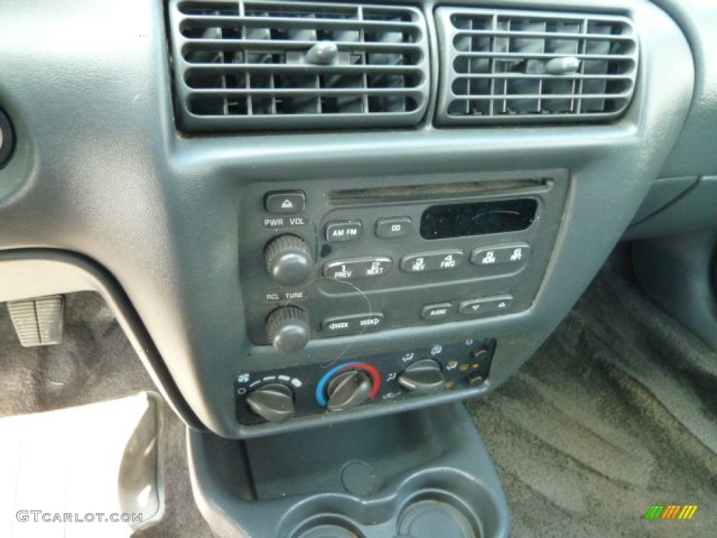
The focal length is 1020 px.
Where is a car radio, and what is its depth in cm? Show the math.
Location: (394, 253)
Opposite edges: (242, 276), (558, 225)
Size in the image = √((558 - 242)² + (276 - 225)²) = 320 px
Physical size ≈ 18.0 cm
Depth = focal length × physical size / size in the image = 1020 × 18.0 / 320 = 57.4 cm
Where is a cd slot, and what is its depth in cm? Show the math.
Location: (438, 192)
Opposite edges: (326, 199), (552, 181)
Size in the image = √((552 - 326)² + (199 - 181)²) = 227 px
Physical size ≈ 12.5 cm
Depth = focal length × physical size / size in the image = 1020 × 12.5 / 227 = 56.2 cm
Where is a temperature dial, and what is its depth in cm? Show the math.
Location: (349, 390)
Opposite edges: (326, 406), (370, 377)
Size in the image = √((370 - 326)² + (406 - 377)²) = 53 px
Physical size ≈ 3.2 cm
Depth = focal length × physical size / size in the image = 1020 × 3.2 / 53 = 61.6 cm
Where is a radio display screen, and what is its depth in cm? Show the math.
Location: (477, 218)
Opposite edges: (420, 227), (536, 209)
Size in the image = √((536 - 420)² + (227 - 209)²) = 117 px
Physical size ≈ 6.7 cm
Depth = focal length × physical size / size in the image = 1020 × 6.7 / 117 = 58.4 cm
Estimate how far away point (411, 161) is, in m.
0.535
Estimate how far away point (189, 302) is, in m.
0.543
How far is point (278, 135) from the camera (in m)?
0.515
